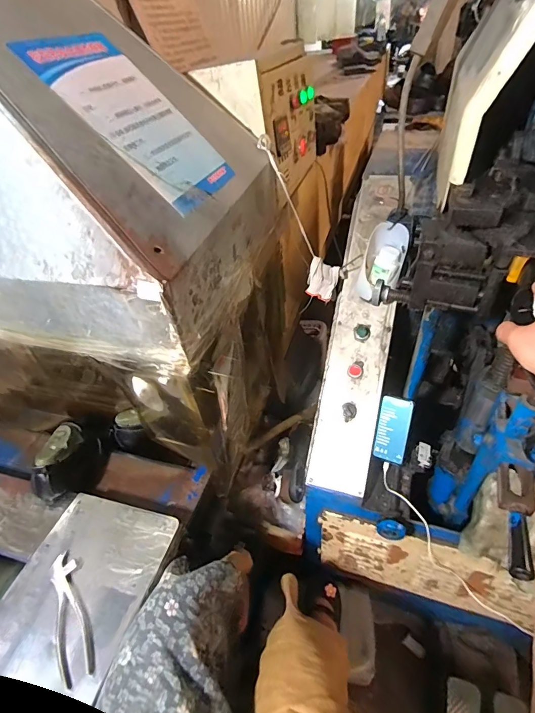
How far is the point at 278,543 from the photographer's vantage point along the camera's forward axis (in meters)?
1.172

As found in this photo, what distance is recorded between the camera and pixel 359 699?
1.189m

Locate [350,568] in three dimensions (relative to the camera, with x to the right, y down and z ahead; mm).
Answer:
(224, 576, 1063)

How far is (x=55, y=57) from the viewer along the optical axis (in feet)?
1.810

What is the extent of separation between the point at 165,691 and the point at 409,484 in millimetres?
637

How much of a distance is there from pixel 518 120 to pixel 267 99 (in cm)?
47.1

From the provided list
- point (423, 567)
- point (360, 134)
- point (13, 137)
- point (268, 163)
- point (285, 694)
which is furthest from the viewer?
point (360, 134)

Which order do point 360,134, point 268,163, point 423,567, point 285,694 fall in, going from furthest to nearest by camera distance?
point 360,134
point 423,567
point 268,163
point 285,694

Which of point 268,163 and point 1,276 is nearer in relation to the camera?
point 1,276

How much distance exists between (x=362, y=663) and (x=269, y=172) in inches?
48.20

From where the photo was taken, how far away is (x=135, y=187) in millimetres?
537

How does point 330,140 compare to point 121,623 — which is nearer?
point 121,623

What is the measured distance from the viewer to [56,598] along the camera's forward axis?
609 millimetres

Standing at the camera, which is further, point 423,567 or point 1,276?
point 423,567

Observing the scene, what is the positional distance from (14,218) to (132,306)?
0.632 feet

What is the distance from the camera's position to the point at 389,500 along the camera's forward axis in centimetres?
87.9

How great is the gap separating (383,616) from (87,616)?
1.047m

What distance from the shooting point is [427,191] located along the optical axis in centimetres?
84.0

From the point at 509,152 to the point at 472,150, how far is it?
0.129 meters

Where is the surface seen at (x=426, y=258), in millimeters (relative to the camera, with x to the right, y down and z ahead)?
(248, -153, 610)

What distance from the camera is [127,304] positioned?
538mm

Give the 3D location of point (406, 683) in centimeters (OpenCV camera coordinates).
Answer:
(40.6, 95.8, 114.6)

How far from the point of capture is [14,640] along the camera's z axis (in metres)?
0.571
